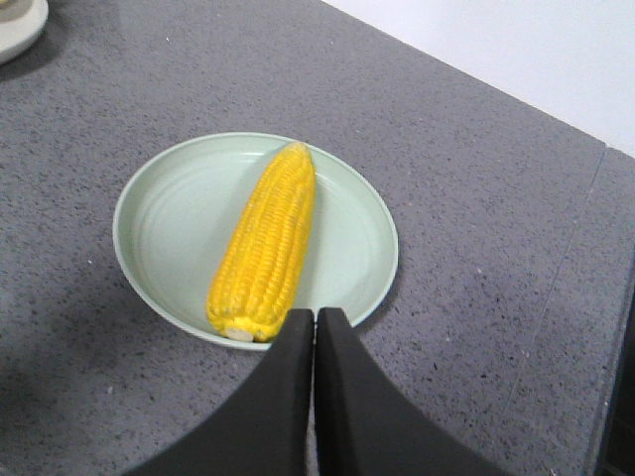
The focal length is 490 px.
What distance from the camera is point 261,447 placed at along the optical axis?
0.066 metres

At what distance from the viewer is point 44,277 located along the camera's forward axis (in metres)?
0.316

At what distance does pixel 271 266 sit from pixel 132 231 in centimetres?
10.3

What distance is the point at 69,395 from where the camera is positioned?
27.2 centimetres

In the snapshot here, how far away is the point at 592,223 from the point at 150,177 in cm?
39.8

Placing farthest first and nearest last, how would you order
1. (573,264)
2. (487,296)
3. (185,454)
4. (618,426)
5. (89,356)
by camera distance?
(573,264) → (487,296) → (618,426) → (89,356) → (185,454)

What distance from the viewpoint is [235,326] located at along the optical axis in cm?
28.2

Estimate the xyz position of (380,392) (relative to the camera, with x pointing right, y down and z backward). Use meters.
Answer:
(0.011, 0.029, -0.083)

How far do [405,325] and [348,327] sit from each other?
247 mm

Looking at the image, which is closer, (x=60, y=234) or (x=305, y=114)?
(x=60, y=234)

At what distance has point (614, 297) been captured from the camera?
1.347 ft

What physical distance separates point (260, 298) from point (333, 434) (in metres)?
0.206

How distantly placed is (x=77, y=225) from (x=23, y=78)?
0.597 ft

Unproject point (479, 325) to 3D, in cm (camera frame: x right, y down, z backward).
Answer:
(11.8, 7.8, -36.1)

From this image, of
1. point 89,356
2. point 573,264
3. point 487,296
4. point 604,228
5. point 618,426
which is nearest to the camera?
point 89,356

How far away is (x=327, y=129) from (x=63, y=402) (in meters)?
0.320

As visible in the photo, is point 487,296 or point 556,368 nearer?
point 556,368

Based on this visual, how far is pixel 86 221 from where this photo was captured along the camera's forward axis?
35.2 centimetres

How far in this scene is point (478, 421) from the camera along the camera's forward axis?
0.312 metres

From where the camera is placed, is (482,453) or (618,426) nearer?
(482,453)

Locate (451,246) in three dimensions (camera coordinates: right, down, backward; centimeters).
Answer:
(11.1, 2.3, -41.0)

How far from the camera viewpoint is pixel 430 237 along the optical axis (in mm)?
412

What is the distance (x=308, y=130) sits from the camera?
47.5 cm
